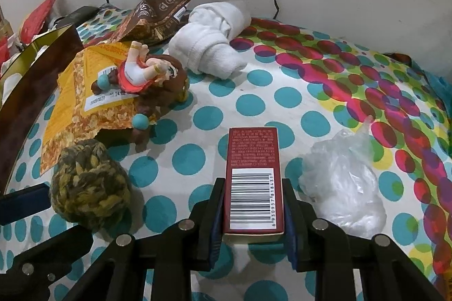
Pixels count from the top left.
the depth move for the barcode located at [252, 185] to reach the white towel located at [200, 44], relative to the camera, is farther
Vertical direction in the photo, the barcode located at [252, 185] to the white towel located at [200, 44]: up.
